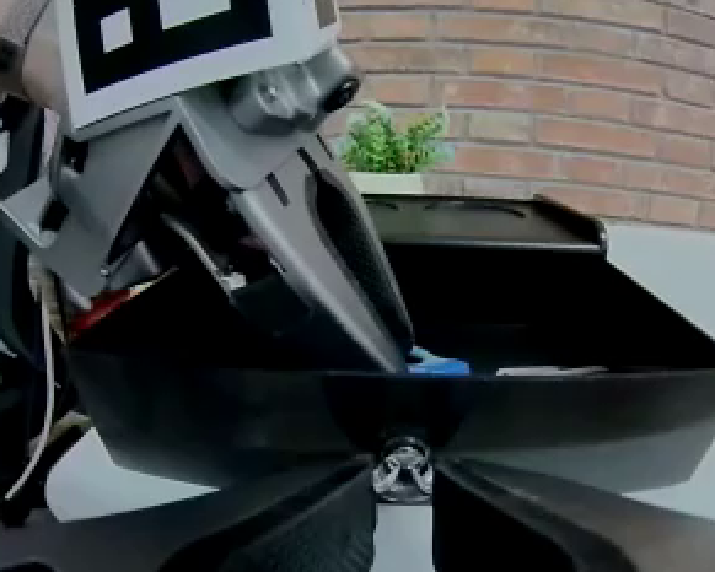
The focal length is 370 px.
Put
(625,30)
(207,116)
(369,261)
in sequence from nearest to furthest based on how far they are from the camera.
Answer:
(207,116)
(369,261)
(625,30)

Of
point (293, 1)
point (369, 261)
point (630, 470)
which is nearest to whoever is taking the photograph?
point (293, 1)

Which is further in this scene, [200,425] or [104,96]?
[200,425]

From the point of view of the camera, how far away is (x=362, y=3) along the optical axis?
0.586m

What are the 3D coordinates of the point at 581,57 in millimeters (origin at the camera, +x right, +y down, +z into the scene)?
(397, -418, 531)

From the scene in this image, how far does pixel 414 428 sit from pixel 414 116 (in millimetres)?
648

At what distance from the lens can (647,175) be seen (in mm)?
575

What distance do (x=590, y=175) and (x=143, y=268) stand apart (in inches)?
28.86

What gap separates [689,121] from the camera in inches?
20.16

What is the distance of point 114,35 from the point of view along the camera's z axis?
0.233 feet

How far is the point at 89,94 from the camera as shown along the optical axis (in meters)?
0.078

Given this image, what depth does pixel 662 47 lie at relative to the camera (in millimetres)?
478

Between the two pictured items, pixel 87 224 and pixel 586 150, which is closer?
pixel 87 224

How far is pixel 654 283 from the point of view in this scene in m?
0.363

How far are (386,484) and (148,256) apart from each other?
0.118 metres

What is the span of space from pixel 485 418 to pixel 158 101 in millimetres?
130

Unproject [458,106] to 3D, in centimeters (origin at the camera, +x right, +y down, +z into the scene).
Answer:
(18.0, -33.2, 62.1)

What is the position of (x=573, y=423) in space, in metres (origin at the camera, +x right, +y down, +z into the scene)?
(0.073, 0.048, 0.110)

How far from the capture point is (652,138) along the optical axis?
0.547 metres

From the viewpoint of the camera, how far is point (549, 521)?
61 mm

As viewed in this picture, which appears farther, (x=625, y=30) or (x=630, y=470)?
(x=625, y=30)

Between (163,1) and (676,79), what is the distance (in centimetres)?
83.7

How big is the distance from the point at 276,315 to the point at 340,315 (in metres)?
0.022
